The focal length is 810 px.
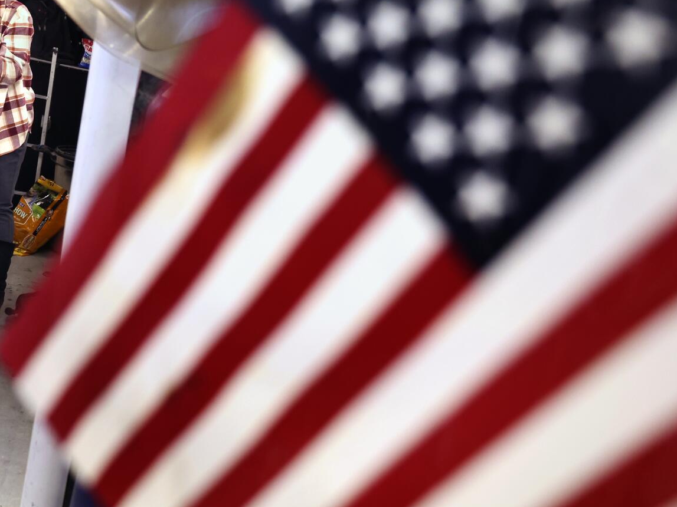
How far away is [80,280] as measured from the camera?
0.95m

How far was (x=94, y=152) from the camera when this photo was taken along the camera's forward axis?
1.66 metres

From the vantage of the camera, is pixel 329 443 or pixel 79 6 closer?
pixel 329 443

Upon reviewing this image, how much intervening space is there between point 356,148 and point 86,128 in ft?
3.40

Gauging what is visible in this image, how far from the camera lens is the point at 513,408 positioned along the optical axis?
2.46 ft

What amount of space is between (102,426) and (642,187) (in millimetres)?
630

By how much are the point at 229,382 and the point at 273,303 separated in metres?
0.10

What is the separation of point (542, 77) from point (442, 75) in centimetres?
9

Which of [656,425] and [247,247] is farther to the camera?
[247,247]

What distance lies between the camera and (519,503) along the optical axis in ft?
2.45

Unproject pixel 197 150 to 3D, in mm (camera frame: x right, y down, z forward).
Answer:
(-152, -112, 870)

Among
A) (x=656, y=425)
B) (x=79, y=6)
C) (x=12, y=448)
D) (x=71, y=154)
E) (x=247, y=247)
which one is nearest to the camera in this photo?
(x=656, y=425)

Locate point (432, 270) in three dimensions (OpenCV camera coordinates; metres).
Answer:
(0.09, 0.02, 0.77)

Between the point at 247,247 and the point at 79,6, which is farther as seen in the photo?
the point at 79,6

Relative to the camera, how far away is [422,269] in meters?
0.78

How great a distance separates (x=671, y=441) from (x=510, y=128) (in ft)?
0.99

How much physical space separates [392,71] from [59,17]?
19.3 ft

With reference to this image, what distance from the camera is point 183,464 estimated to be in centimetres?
88

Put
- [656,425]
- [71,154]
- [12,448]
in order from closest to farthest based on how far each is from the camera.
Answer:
[656,425] < [12,448] < [71,154]

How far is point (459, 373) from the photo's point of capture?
77 cm

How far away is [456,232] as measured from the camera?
0.77 metres

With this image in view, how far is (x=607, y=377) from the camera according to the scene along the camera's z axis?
2.38ft

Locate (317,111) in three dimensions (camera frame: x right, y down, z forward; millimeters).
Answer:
(-22, -142, 822)
